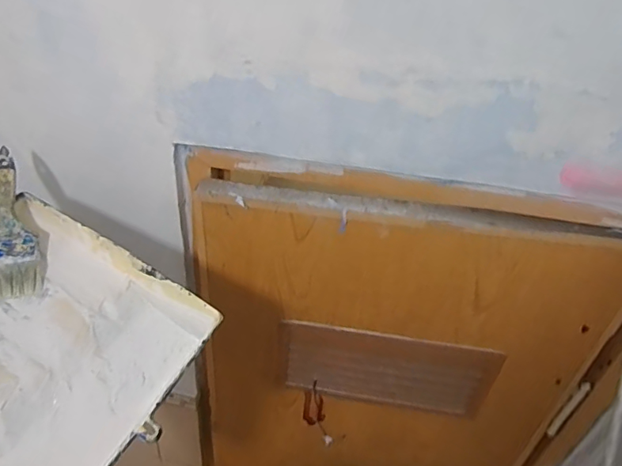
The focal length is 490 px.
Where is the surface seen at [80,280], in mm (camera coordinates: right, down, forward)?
(-298, 61, 606)

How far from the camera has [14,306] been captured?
0.557 m

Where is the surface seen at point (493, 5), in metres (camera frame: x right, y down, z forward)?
(0.175, -0.221, 0.518)

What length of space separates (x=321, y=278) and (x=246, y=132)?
0.249 metres

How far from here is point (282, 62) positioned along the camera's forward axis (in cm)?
58.8

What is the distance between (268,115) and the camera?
0.622 meters

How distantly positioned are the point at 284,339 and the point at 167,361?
0.966 feet

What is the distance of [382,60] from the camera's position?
565 mm

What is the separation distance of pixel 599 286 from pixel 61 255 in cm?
72.0

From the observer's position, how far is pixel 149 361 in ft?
1.881

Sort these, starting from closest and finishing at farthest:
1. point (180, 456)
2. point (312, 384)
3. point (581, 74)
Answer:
1. point (581, 74)
2. point (312, 384)
3. point (180, 456)

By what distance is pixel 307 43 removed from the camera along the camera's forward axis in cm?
57.2

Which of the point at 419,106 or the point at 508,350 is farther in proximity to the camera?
the point at 508,350

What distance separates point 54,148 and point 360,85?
463mm

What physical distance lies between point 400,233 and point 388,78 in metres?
0.210

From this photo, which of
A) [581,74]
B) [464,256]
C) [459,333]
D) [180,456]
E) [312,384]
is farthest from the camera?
[180,456]

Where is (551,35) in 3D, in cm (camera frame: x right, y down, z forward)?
(23.3, -19.3, 52.7)

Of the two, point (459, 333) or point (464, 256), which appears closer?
point (464, 256)

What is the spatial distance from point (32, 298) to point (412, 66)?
522 mm

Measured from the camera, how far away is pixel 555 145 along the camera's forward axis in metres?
0.589

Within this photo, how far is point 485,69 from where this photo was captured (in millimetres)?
555

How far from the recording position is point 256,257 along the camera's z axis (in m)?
0.757
